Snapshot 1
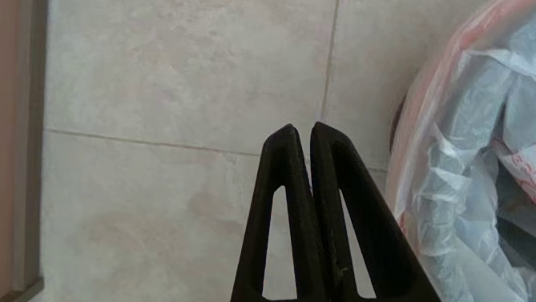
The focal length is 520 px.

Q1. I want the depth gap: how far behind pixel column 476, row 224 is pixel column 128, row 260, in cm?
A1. 28.0 centimeters.

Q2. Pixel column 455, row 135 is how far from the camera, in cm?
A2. 28.0 centimeters.

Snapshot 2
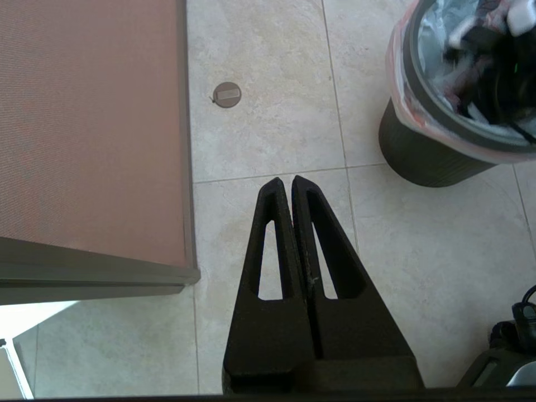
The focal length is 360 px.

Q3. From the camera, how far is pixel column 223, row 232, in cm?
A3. 70.1 centimeters.

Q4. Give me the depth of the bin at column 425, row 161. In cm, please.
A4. 58.5 centimeters.

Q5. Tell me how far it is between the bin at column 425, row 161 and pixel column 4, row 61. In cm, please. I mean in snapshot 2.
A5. 55.1 centimeters.

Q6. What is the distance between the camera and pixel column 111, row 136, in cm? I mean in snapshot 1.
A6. 57.5 centimeters.

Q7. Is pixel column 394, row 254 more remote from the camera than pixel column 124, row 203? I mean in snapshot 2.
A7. Yes.

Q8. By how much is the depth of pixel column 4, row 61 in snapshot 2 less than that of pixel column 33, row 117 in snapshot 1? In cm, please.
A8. 31.2 centimeters.

